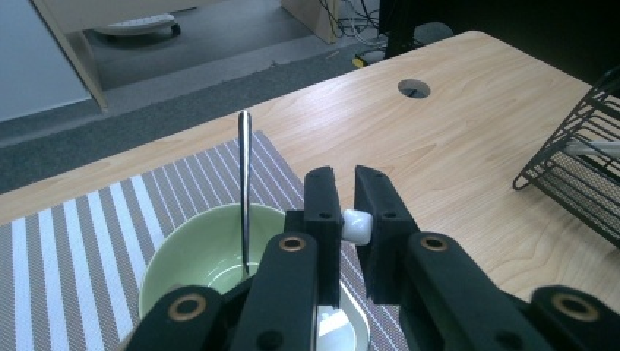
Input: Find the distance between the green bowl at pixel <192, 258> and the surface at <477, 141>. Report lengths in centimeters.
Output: ~37 centimeters
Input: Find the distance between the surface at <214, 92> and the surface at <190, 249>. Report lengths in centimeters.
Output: ~130 centimeters
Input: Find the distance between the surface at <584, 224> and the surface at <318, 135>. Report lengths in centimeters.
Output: ~31 centimeters
